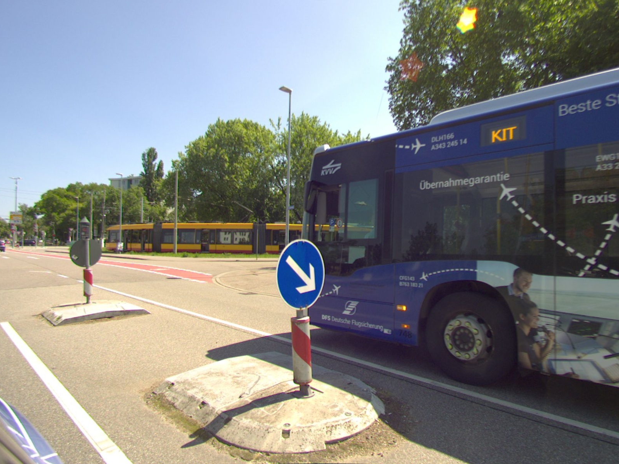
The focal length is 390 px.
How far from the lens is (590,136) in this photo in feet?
10.8

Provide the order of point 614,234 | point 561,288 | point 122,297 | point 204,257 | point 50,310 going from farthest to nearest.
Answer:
point 204,257
point 122,297
point 50,310
point 561,288
point 614,234

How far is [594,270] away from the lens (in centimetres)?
320

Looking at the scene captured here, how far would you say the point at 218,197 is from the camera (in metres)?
58.4

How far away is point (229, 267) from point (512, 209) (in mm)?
21845

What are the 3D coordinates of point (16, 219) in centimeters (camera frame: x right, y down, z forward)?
(-5372, -222, 7290)

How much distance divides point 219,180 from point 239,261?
23.4 m

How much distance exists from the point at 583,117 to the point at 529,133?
0.44 metres

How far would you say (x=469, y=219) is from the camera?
13.0ft

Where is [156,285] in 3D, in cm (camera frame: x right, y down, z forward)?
(-542, 183, 1393)

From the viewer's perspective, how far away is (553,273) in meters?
3.41

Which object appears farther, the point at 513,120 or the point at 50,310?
the point at 50,310

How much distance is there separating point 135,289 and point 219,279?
4610 millimetres

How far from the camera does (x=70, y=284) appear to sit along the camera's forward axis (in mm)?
13108

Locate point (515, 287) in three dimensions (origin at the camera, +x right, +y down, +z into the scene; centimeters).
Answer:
(196, 52, 362)

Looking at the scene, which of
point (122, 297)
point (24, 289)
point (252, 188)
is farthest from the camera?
point (252, 188)

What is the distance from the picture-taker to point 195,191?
61522 mm

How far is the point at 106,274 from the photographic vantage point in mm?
17677

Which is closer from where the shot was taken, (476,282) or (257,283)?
(476,282)

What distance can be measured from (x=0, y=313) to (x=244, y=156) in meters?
48.6

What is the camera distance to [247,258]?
33439 mm

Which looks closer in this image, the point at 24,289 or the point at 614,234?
the point at 614,234

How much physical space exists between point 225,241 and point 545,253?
40249 mm
